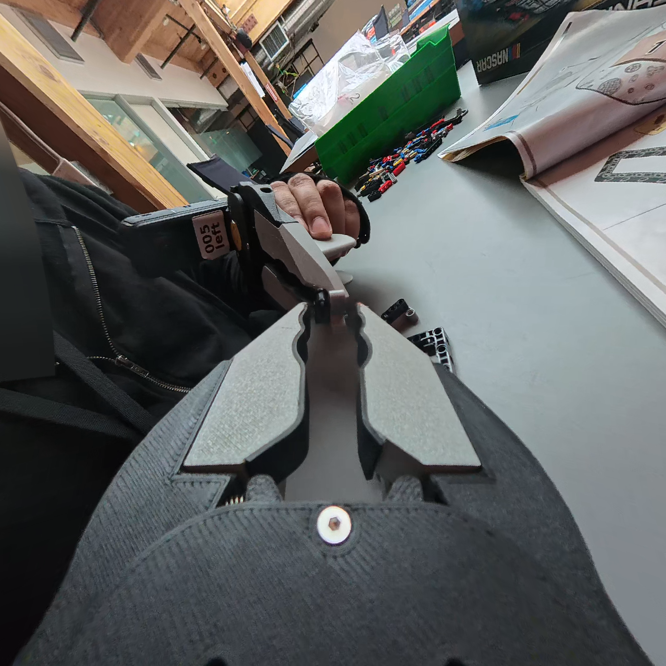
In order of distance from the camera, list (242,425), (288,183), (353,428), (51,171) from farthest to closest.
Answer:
1. (51,171)
2. (288,183)
3. (353,428)
4. (242,425)

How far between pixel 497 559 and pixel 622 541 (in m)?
0.09

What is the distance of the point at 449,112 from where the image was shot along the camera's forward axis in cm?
50.6

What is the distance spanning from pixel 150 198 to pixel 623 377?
1.10 m

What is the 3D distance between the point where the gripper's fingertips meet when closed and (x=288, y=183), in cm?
12.8

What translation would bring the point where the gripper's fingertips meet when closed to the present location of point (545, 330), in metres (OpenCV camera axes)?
(0.118, 0.013, 0.001)

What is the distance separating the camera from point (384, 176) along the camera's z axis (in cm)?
46.9

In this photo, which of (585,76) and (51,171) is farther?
(51,171)

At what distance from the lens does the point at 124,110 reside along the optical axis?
3651mm

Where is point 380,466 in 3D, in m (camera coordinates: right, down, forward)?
(0.012, 0.034, 0.072)

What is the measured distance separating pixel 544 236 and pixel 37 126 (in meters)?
1.19

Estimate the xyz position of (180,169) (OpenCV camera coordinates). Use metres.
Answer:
(-2.269, -2.435, 4.168)

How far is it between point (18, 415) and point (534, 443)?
31.5 centimetres

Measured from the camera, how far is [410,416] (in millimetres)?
76

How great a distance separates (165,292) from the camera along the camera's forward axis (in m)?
0.32

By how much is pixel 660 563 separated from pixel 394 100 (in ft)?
2.17

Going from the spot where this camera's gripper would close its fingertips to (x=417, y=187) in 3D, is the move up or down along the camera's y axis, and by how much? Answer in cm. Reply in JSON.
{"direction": "up", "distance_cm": 18.3}

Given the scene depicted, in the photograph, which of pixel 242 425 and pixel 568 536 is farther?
pixel 242 425

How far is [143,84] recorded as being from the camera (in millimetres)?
4028

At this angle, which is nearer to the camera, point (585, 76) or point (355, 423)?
point (355, 423)

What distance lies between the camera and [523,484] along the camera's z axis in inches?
2.37

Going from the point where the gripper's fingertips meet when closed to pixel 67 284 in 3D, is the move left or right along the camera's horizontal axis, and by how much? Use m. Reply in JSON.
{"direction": "left", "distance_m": 0.246}

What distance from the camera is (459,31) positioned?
24.27 inches

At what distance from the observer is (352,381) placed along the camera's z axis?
0.722ft

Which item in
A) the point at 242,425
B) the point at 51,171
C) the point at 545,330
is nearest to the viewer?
the point at 242,425

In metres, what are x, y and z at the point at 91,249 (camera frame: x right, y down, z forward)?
(-0.252, -0.087, 0.291)

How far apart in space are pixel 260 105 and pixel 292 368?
5992mm
